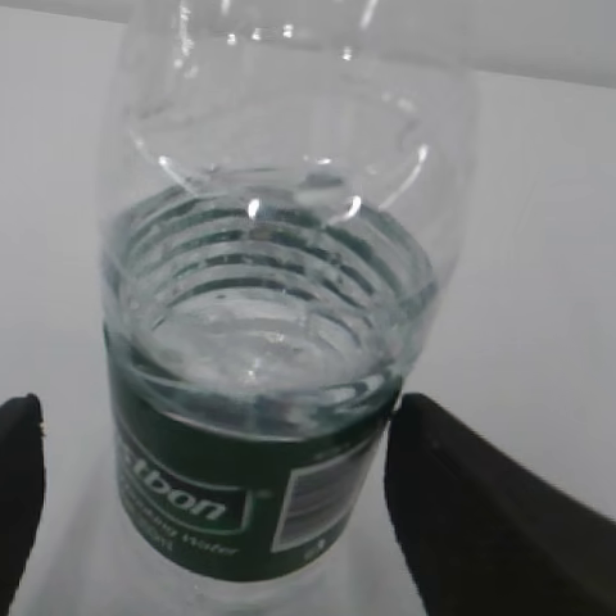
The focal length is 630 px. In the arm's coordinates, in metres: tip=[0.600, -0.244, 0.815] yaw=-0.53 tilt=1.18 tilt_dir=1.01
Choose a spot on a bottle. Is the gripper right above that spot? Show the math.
Bottle: at (289, 140)
Spot straight below the gripper: (192, 542)
Offset right in the picture: about 0.052 m
Offset up in the picture: about 0.217 m
Picture right, in the arm's axes = (cos(yaw), sin(yaw)) = (cos(-0.53), sin(-0.53)) = (0.863, -0.506)
Picture up, in the arm's axes = (-sin(yaw), cos(yaw)) = (0.506, 0.863)
Move = offset right * picture right + offset up * picture up = 0.052 * (0.863, -0.506) + 0.217 * (0.506, 0.863) = (0.155, 0.161) m
Target = tip + move = (0.600, -0.244) + (0.155, 0.161) = (0.755, -0.083) m
Length of the move = sqrt(0.155^2 + 0.161^2) = 0.223 m
Lined up (within 0.02 m)? 0.223 >= 0.02, so no
